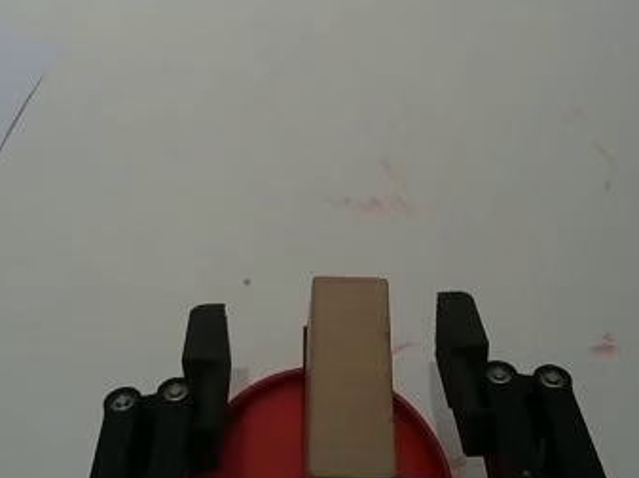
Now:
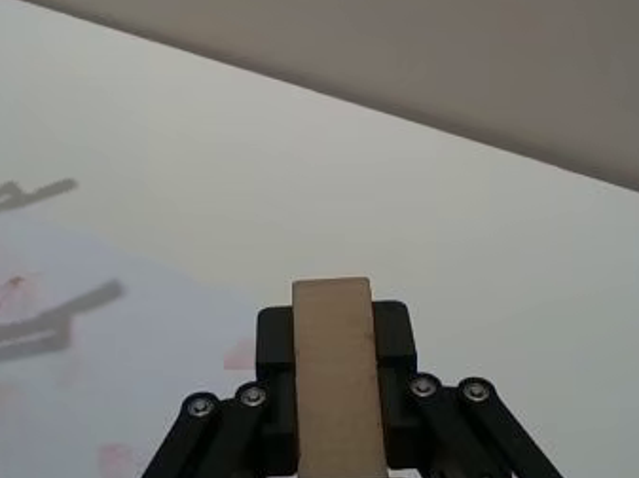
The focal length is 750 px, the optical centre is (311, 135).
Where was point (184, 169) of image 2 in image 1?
out of view
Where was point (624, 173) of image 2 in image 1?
out of view
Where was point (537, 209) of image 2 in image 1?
out of view
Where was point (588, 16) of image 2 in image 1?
out of view
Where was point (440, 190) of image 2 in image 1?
out of view
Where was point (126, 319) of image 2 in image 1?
out of view
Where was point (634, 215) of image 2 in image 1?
out of view
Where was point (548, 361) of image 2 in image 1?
[149, 17]
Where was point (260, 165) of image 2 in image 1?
out of view
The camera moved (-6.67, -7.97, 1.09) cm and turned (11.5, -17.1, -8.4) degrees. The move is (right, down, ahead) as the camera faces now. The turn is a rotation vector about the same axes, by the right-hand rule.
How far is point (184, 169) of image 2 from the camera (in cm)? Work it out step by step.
Match in image 1: out of view, so can't triangulate
Estimated depth ≈ 40.4 cm
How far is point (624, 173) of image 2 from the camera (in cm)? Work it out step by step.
Match in image 1: out of view, so can't triangulate
Estimated depth ≈ 38.0 cm
